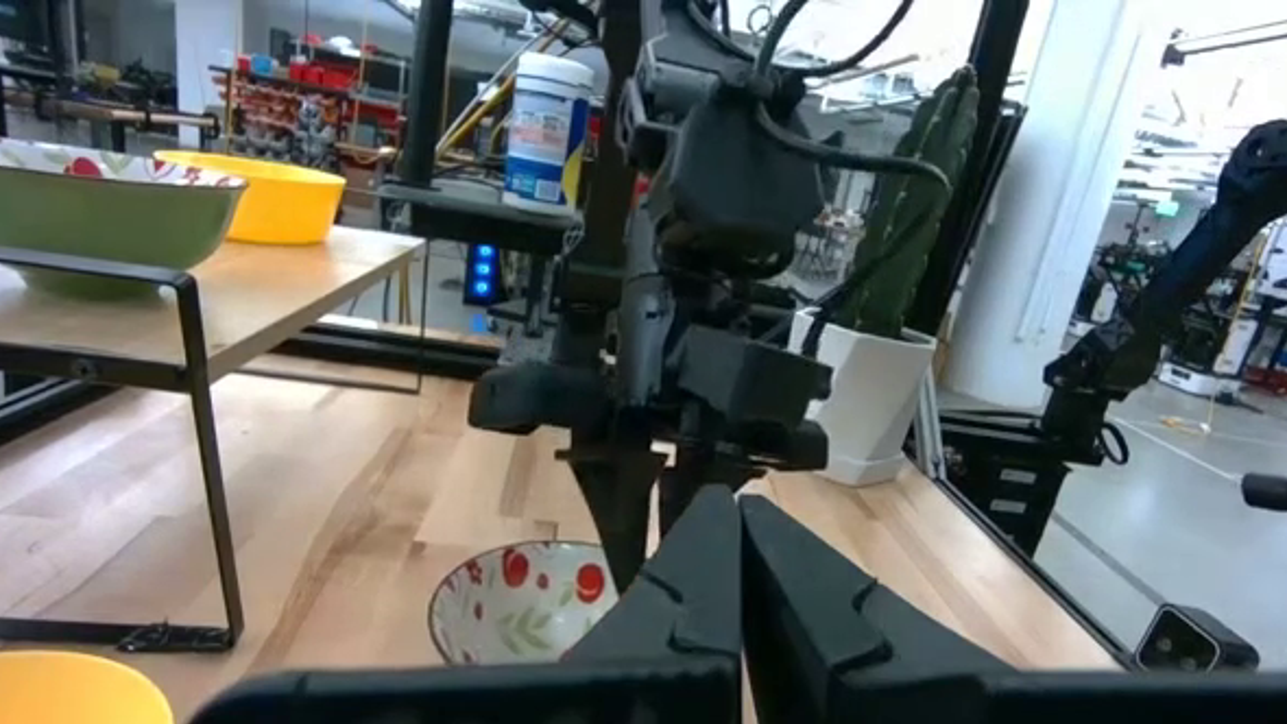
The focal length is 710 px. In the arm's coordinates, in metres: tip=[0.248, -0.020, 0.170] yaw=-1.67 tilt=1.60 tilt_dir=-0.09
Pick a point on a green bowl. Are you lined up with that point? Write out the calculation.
Green bowl: pixel (70, 199)
Spot straight below the gripper: below the image
Gap right in the image ≈ -0.280 m
Gap up in the image ≈ 0.219 m
Image right, in the arm's axes = (cos(yaw), sin(yaw)) = (cos(-1.67), sin(-1.67)) = (-0.099, -0.995)
Image up, in the arm's axes = (-sin(yaw), cos(yaw)) = (0.995, -0.099)
Move = gap right × image right + gap up × image up = -0.280 × (-0.099, -0.995) + 0.219 × (0.995, -0.099) = (0.246, 0.257) m
New position = tip + move = (0.248, -0.020) + (0.246, 0.257) = (0.494, 0.237) m
Length of the move = √(0.246² + 0.257²) = 0.356 m
Lined up (within 0.02 m)? 0.356 ≥ 0.02, so no
